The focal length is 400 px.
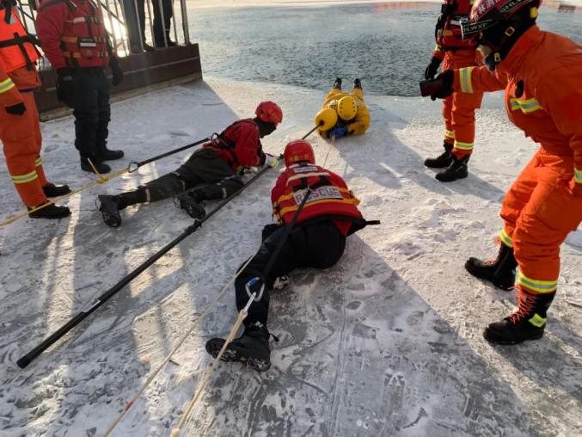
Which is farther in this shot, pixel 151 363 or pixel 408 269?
pixel 408 269

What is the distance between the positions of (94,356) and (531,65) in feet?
8.25

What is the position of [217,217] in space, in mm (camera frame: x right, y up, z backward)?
(-628, 11, -3410)

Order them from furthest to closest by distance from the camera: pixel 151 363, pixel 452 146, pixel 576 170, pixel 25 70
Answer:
pixel 452 146 > pixel 25 70 > pixel 151 363 > pixel 576 170

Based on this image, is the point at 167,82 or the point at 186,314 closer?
the point at 186,314

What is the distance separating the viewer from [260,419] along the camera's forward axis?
1.77 metres

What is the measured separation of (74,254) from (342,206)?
1.98 m

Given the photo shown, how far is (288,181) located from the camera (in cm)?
285

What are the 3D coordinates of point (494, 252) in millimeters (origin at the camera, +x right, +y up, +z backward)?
(1462, -244, -2850)

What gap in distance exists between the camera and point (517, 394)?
6.08ft

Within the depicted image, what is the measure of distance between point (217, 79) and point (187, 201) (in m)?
6.13

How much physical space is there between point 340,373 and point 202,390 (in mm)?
665

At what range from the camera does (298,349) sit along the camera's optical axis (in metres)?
2.11

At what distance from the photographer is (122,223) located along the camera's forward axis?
330 cm

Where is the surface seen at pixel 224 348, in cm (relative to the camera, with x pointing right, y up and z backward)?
(-31, -61, -185)

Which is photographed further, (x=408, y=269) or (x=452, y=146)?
(x=452, y=146)

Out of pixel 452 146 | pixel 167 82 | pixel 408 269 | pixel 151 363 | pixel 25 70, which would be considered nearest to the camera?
pixel 151 363

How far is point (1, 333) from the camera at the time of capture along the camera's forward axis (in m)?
2.22

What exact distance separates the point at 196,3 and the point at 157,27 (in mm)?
25356

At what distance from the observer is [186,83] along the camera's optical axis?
8.20 meters

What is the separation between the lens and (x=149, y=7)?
754cm

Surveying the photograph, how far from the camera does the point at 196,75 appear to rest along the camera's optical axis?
27.5 ft

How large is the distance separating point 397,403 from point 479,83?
6.09ft
